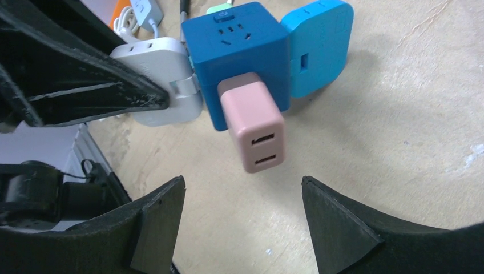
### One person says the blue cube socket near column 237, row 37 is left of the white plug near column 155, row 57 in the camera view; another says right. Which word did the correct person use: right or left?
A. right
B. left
A

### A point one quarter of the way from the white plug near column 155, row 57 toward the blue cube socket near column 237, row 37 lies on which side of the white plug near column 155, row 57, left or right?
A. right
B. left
A

